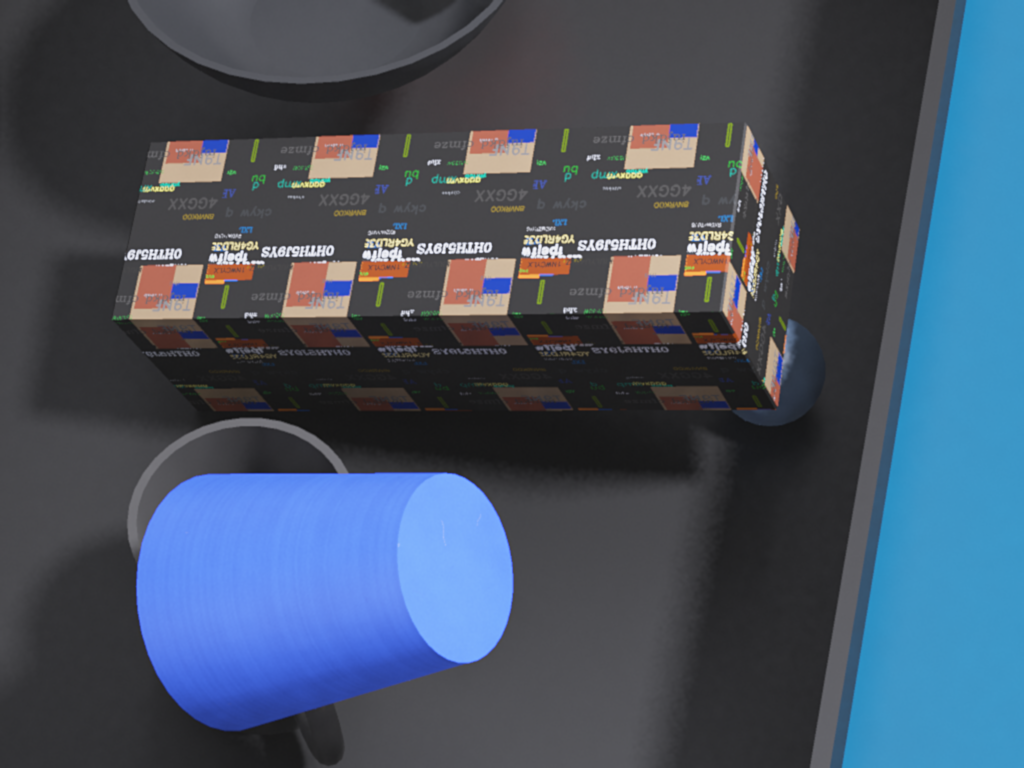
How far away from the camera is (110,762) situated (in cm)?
108.8

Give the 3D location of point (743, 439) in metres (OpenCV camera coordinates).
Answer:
(0.084, 0.020, 1.148)

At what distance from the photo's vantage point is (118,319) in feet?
3.613

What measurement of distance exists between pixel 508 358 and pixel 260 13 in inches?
7.46

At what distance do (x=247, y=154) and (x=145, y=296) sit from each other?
2.46 inches

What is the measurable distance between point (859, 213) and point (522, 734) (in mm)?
253

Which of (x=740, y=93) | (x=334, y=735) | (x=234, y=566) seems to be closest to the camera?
(x=234, y=566)

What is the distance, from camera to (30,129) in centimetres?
124.1

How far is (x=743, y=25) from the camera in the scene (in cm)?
125.4

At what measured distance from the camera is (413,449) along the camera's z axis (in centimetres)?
115.2

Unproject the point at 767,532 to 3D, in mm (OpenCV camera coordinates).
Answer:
(91, 53, 1126)

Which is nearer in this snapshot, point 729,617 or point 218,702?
point 218,702

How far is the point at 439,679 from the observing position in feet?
3.607

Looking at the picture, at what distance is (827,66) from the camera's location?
1.240 metres

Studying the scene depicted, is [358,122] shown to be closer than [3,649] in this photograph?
No

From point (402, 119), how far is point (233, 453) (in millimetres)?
212

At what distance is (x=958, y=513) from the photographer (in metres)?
1.130

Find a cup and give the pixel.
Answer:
(316, 588)
